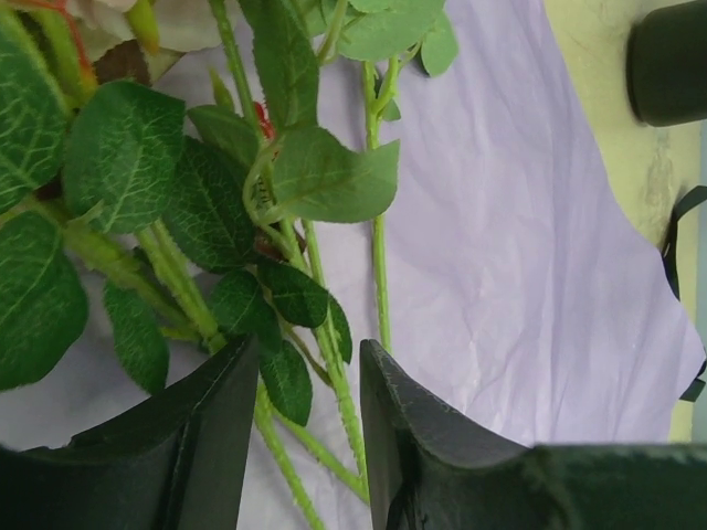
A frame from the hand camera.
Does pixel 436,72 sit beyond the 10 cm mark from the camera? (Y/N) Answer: Y
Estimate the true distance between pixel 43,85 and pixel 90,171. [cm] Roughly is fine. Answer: ~2 cm
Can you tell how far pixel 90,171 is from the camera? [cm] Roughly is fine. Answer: ~11 cm
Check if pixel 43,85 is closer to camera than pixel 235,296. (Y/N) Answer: Y
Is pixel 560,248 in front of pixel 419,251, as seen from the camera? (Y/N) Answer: N
